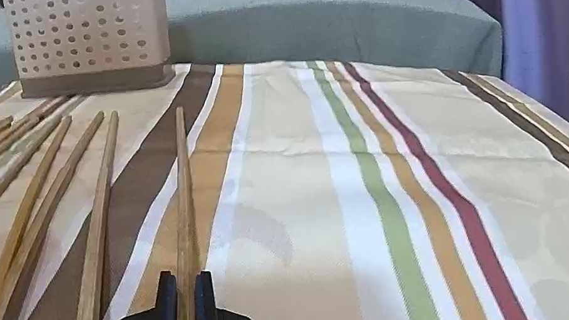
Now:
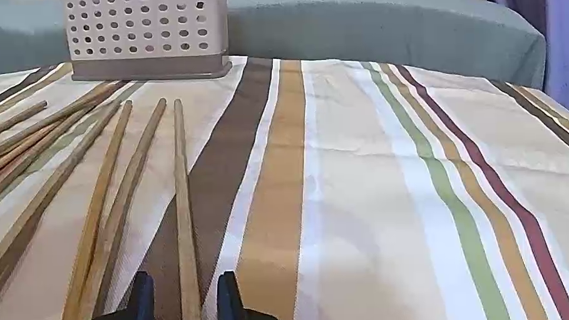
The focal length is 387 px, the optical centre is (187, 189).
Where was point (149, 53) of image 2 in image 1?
[91, 67]
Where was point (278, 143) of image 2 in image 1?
[205, 148]
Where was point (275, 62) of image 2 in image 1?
[218, 67]
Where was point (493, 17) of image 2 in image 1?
[445, 8]
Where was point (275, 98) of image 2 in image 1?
[212, 103]
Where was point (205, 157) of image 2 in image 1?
[131, 166]
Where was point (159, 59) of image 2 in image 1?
[101, 72]
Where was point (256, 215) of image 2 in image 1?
[170, 220]
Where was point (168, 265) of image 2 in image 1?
[79, 273]
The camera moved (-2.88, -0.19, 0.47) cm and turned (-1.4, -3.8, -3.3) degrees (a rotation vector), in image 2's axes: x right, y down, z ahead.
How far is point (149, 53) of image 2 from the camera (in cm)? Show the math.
Same point in image 1: (91, 67)
Lens distortion: too large to triangulate
Depth by eye ≈ 38.8 cm
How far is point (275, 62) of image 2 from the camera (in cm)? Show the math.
Same point in image 1: (218, 67)
Lens distortion: too large to triangulate
Depth by eye ≈ 42.5 cm
